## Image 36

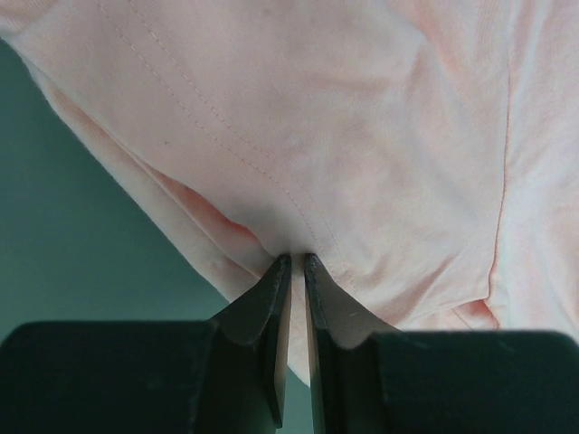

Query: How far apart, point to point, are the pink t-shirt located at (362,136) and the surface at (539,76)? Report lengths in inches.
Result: 3.8
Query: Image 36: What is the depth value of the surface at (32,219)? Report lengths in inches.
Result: 4.2
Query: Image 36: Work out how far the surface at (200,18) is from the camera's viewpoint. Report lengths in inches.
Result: 4.3
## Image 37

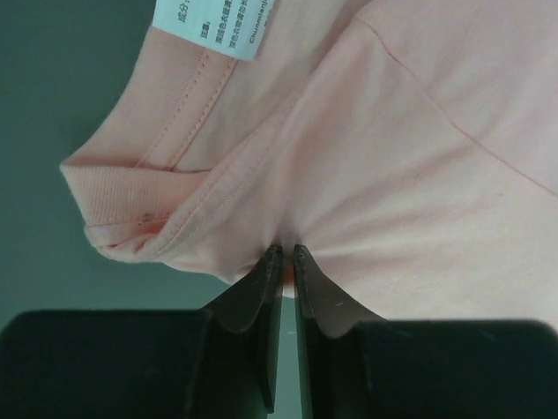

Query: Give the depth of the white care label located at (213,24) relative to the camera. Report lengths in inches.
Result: 4.2
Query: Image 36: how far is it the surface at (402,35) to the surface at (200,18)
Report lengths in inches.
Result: 2.9
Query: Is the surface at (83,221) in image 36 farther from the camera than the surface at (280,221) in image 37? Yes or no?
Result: No.
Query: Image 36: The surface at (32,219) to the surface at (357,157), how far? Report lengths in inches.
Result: 4.5
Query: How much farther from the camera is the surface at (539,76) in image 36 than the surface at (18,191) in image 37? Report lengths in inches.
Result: 1.3
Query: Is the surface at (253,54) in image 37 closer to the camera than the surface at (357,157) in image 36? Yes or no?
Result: Yes.
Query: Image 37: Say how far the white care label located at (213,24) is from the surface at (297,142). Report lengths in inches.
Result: 1.9
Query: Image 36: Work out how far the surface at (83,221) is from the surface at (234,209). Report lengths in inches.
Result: 2.0
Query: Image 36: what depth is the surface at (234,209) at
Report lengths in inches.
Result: 5.3
